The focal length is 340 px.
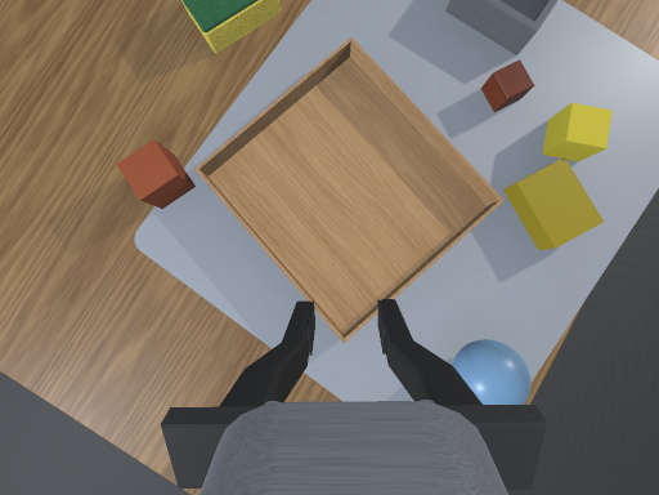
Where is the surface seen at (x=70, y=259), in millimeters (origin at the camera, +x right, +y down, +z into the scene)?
(-279, 13, 370)

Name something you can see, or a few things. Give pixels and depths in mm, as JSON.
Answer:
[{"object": "cube", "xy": [156, 174], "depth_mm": 331}, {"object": "tray", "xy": [348, 187], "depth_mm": 369}, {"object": "ball", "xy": [493, 373], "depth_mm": 292}, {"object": "block", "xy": [554, 205], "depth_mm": 339}]

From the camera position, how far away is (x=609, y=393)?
97.9 cm

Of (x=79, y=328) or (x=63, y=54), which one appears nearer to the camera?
(x=79, y=328)

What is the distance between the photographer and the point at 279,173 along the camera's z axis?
1.217 feet

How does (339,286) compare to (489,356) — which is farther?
(339,286)

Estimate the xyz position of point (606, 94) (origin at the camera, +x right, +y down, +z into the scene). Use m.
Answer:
(0.304, -0.167, 0.376)

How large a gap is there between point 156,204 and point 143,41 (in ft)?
0.64

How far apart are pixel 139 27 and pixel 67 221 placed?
23.2cm

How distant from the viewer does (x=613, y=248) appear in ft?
1.19

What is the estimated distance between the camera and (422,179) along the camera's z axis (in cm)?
36.8

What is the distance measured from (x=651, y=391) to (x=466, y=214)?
42.58 inches

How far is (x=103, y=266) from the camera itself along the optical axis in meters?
0.37

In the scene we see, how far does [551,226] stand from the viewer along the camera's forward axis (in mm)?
337

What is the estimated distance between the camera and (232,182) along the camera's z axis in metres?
0.37

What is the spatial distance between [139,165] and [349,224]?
0.704 ft

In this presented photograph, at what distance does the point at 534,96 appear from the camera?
377 millimetres

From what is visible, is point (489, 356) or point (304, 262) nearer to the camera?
point (489, 356)
